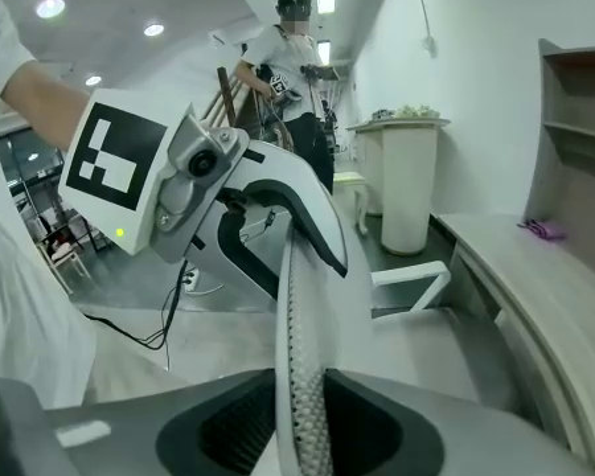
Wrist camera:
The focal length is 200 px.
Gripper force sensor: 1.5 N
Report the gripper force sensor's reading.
The gripper force sensor reads 1.5 N.

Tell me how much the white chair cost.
The photo can't show what the chair cost, so I can't tell.

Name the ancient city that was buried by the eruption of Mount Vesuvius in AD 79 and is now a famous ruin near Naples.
Pompeii was buried by the eruption of Mount Vesuvius in AD 79.

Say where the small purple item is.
The small purple item is on the pale surface at the right, below the shelves.

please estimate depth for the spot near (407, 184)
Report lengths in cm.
99.9 centimetres

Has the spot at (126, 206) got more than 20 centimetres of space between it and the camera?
No

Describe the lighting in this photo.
Bright indoor ceiling lights

